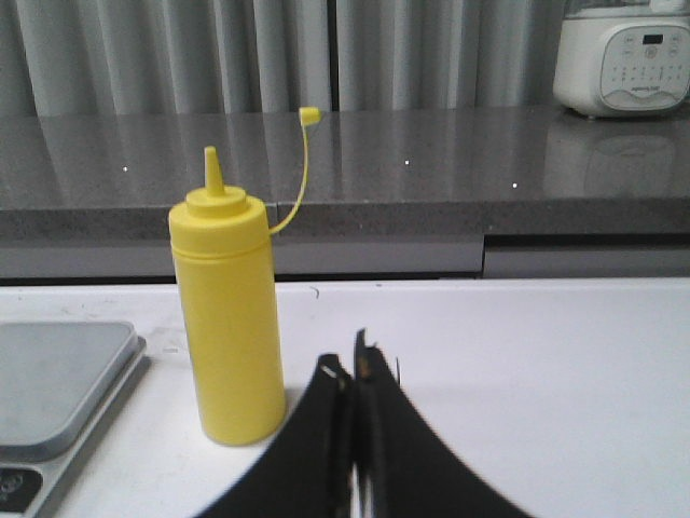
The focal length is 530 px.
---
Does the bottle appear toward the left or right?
Left.
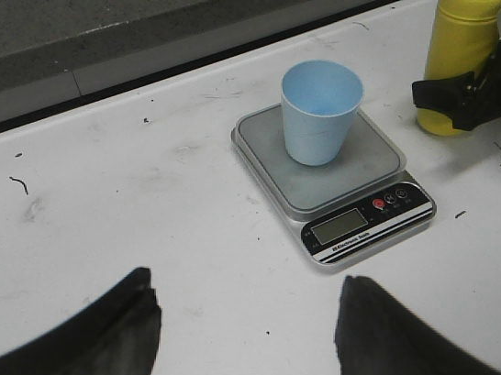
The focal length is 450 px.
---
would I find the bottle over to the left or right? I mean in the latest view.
Right.
